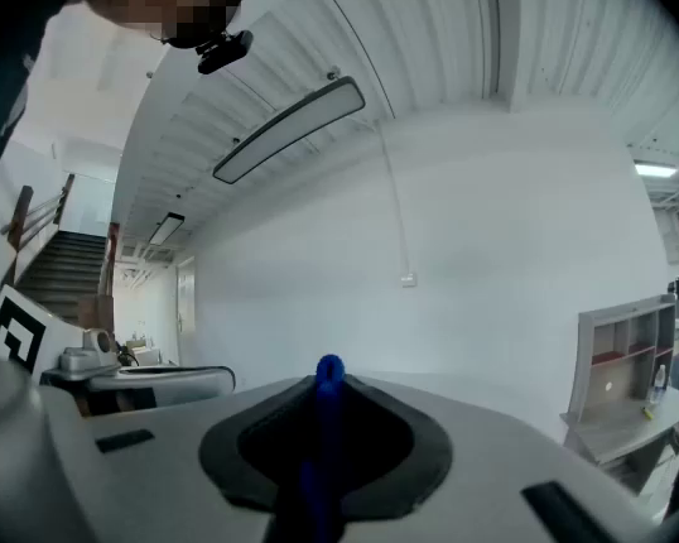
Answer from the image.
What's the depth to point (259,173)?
181.9 centimeters.
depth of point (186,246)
285.2 centimeters.
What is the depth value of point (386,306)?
119.6 centimeters.
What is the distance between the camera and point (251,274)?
183.8 centimeters.
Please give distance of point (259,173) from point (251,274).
108.5 centimeters.
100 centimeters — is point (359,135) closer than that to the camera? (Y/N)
N.
